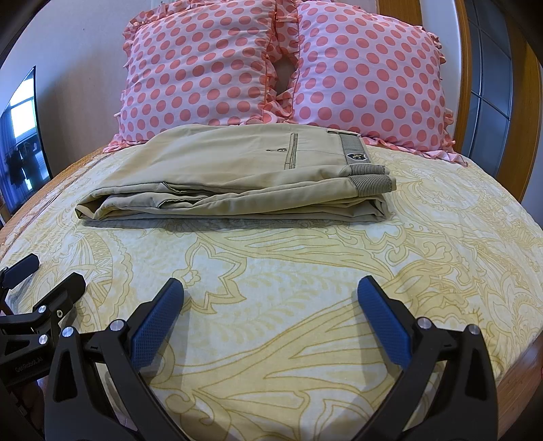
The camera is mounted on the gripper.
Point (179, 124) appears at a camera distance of 41.2 cm.
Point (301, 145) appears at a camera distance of 26.2 cm.
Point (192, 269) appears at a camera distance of 13.1 cm.
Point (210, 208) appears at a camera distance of 15.4 cm.
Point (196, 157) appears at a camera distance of 24.4 cm.
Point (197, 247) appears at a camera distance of 14.8 cm.
